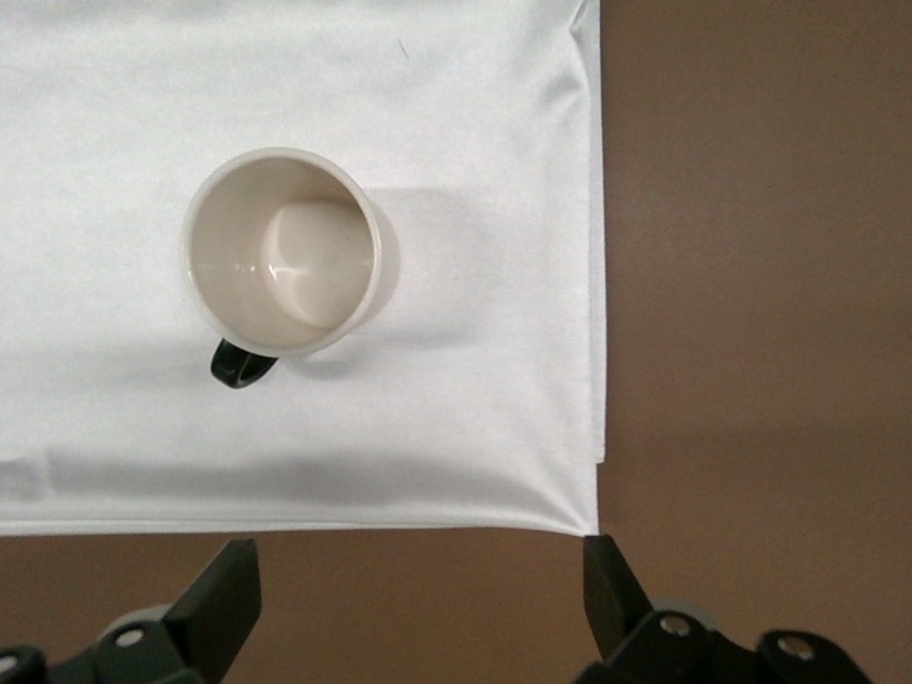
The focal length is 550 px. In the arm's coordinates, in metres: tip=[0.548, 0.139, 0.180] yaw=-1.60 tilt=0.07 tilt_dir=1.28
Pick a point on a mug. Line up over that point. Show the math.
Mug: at (282, 242)
Where the gripper would land: (457, 414)
Gap right in the image: about -0.106 m
Gap up in the image: about 0.105 m
Image right, in the arm's axes = (cos(yaw), sin(yaw)) = (cos(-1.60), sin(-1.60)) = (-0.029, -1.000)
Image up, in the arm's axes = (-sin(yaw), cos(yaw)) = (1.000, -0.029)
Move = gap right * image right + gap up * image up = -0.106 * (-0.029, -1.000) + 0.105 * (1.000, -0.029) = (0.108, 0.103) m
Target = tip + move = (0.548, 0.139) + (0.108, 0.103) = (0.656, 0.242) m
Length of the move = sqrt(0.108^2 + 0.103^2) = 0.149 m
Lined up to begin with (within 0.02 m)? 0.149 >= 0.02, so no
